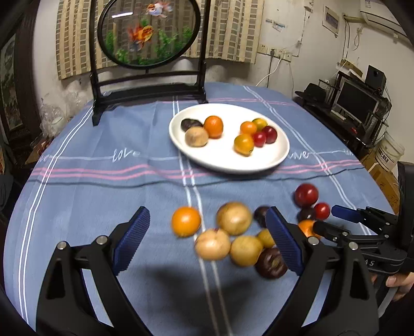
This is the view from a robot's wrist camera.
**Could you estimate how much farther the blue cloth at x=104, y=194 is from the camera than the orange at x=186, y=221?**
1.4 inches

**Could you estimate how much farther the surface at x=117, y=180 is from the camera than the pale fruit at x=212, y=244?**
3.1 inches

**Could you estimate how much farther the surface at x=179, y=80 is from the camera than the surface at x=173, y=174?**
30.1 inches

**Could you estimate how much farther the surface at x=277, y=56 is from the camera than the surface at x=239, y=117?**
22.4 inches

